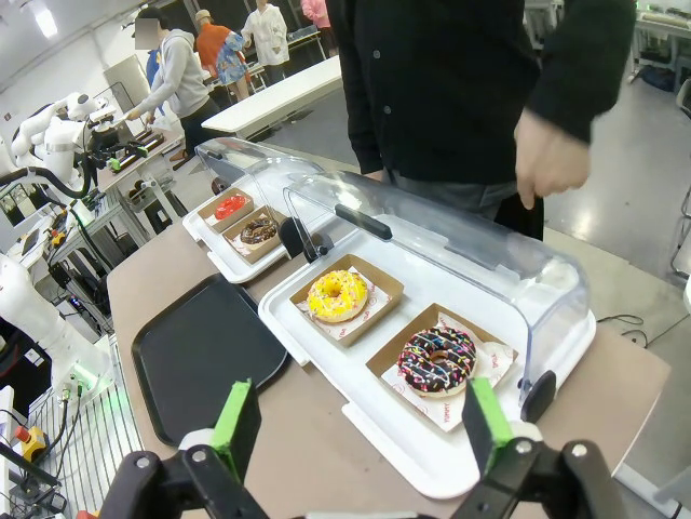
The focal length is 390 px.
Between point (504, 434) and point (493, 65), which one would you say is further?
point (493, 65)

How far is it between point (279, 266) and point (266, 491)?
0.456 meters

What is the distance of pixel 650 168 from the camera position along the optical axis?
4.976 feet

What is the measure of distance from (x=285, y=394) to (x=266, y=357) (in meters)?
0.093

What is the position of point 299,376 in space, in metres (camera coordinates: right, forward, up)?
(-0.056, 0.544, -0.149)

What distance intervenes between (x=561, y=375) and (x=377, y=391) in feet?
0.718

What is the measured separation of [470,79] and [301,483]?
56.4cm

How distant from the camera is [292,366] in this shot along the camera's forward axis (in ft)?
1.850

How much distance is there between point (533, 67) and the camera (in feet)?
1.525

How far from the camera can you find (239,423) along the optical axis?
11.1cm

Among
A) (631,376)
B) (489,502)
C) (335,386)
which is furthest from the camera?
(335,386)

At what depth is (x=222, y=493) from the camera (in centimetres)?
7.7

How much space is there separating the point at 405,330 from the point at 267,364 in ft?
0.765

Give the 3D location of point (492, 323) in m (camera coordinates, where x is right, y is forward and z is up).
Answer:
(0.193, 0.467, -0.065)

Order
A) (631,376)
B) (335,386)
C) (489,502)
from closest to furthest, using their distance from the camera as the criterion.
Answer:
(489,502)
(631,376)
(335,386)

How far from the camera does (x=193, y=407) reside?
58.8cm

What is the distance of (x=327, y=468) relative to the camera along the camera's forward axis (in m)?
0.419

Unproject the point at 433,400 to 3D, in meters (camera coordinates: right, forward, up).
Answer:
(0.103, 0.408, -0.141)

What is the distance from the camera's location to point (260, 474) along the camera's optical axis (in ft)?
1.467

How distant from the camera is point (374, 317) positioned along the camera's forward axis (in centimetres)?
53.1

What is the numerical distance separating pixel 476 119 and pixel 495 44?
4.53 inches

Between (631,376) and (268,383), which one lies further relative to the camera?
(268,383)

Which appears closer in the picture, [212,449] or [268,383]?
[212,449]
